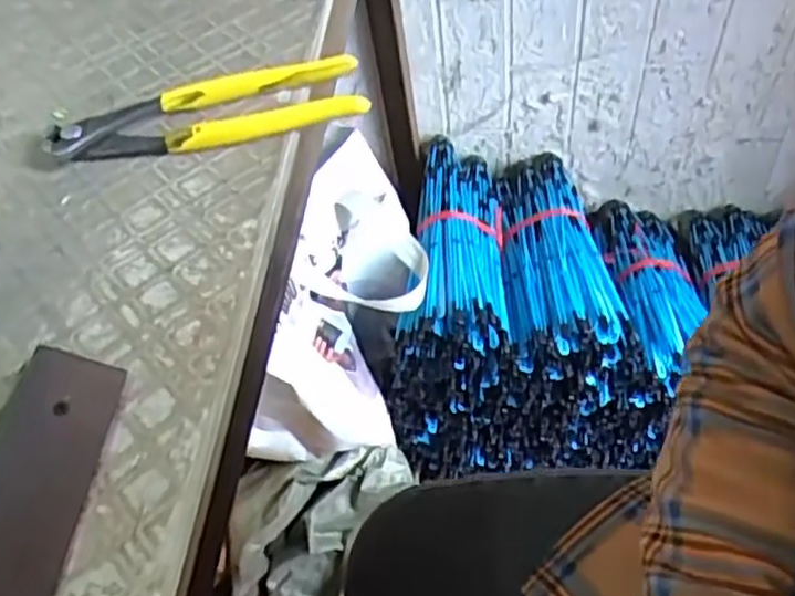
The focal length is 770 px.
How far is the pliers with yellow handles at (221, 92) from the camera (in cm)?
42.0
